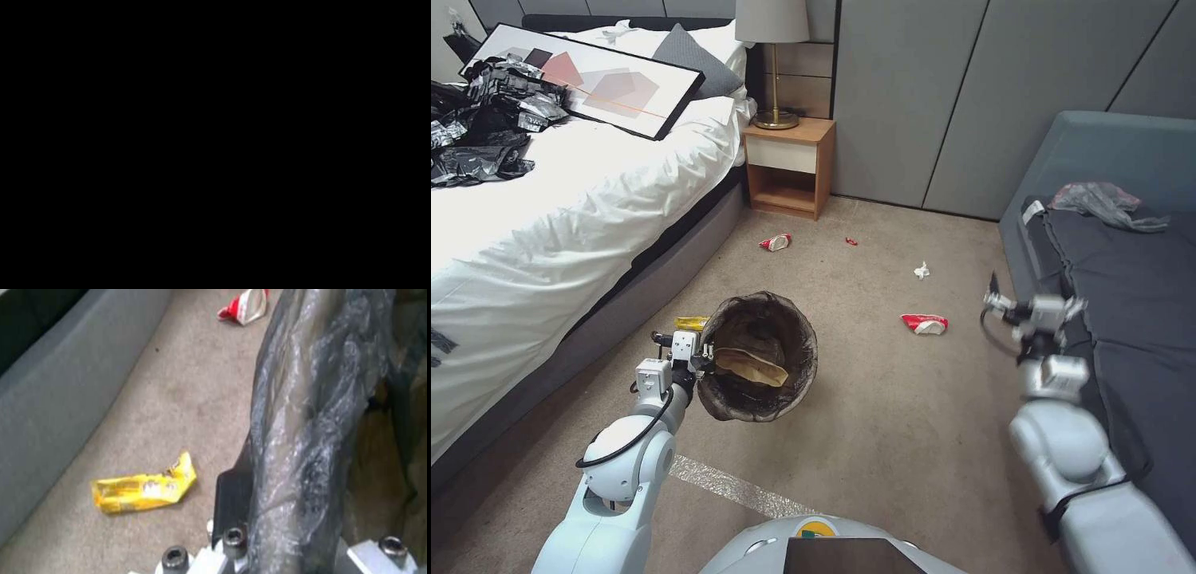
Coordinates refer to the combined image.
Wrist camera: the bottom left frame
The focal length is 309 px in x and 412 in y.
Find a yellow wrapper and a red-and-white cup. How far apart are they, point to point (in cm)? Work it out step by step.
Yellow wrapper: pixel (145, 490), depth ≈ 59.7 cm
Red-and-white cup: pixel (247, 305), depth ≈ 91.5 cm
Gap in the image plane ≈ 43.6 cm
Depth gap = 91.5 - 59.7 = 31.8 cm
Distance = sqrt(gap in the image plane^2 + depth gap^2) = sqrt(43.6^2 + 31.8^2) = 54.0 cm
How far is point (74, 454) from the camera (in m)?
0.67
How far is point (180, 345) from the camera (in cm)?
90.1
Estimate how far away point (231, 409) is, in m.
0.72
